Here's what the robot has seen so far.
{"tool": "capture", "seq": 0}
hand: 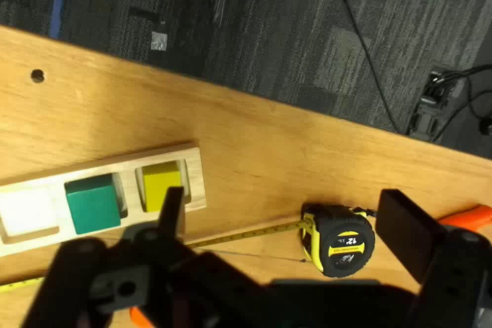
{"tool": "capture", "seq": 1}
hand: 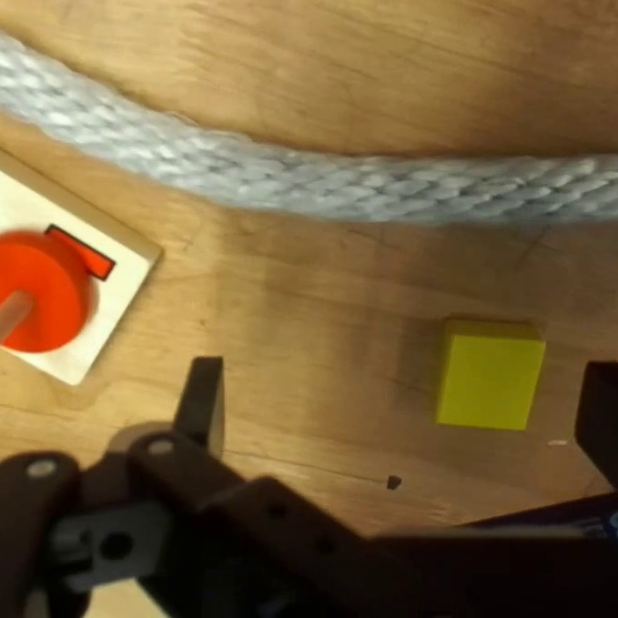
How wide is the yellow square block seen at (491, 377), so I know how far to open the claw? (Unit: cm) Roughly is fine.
3
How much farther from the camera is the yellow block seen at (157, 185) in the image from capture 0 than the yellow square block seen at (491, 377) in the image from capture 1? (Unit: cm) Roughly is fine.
7
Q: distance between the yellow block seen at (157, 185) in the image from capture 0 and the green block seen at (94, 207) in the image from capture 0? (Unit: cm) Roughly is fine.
5
